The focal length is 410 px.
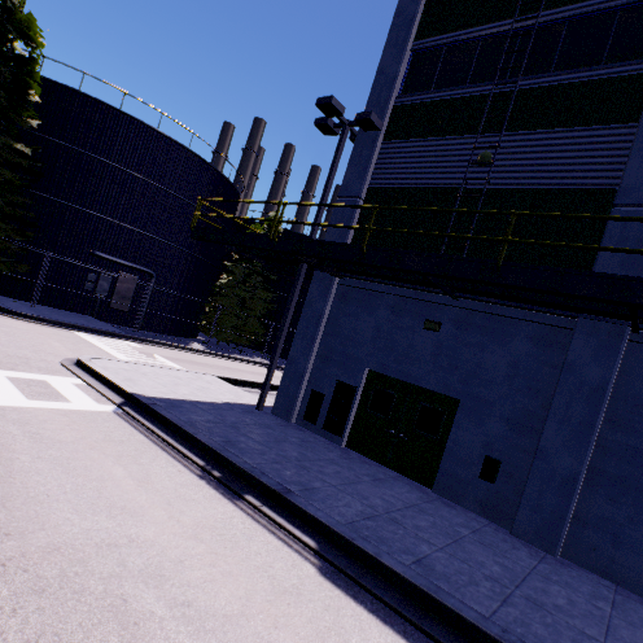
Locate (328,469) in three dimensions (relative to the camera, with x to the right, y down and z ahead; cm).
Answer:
(18, 344, 932)

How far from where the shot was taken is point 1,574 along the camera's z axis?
409cm

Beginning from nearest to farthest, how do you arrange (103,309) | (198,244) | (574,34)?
(574,34) → (103,309) → (198,244)

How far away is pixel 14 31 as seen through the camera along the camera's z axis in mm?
21977

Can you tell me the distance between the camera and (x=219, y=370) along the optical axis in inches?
862

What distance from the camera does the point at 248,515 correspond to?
6.64m

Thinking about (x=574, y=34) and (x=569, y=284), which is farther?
(x=574, y=34)

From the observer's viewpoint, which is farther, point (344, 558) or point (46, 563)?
point (344, 558)

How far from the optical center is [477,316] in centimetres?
1019

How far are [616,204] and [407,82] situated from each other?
797 cm

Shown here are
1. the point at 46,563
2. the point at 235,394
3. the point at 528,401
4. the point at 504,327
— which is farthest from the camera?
the point at 235,394

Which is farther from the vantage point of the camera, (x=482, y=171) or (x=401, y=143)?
(x=401, y=143)

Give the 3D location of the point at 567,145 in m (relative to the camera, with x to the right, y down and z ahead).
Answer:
(5.89, -4.16, 9.81)

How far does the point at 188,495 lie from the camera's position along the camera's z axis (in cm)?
678

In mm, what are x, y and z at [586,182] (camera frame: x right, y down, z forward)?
(6103, -3172, 9324)

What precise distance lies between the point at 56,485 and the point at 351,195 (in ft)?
36.0

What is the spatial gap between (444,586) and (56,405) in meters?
8.67

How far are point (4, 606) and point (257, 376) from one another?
19986mm

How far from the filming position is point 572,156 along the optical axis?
9670mm

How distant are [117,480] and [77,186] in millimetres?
24065

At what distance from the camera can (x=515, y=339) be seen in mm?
9471

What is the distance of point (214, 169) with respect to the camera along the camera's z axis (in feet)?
101

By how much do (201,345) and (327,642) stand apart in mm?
27738
